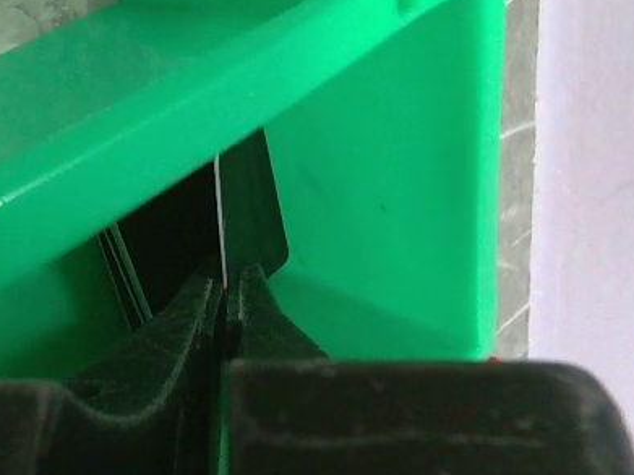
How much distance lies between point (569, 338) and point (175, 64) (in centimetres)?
46.1

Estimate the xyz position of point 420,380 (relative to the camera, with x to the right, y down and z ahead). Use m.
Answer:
(0.005, 0.007, 0.035)

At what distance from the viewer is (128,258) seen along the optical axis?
161 millimetres

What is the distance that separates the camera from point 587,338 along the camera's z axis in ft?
1.607

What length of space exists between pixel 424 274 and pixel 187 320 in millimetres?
84

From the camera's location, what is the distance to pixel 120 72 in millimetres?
104

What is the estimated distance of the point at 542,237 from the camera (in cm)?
45.5

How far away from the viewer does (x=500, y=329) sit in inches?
17.56

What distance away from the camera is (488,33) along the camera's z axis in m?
0.125

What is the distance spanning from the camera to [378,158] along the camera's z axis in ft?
0.520

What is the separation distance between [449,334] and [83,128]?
5.25 inches

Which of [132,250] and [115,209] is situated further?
[132,250]

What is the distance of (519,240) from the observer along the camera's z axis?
0.422 metres

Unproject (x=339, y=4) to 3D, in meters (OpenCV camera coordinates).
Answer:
(0.003, -0.032, 0.087)

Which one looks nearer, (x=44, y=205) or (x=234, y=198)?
(x=44, y=205)

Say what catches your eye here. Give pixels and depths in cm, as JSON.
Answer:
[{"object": "green bin", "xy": [407, 132], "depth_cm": 14.9}, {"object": "thin dark card", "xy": [253, 209], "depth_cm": 18.5}]

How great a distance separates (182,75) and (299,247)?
0.419 ft

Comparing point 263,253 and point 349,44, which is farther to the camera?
point 263,253
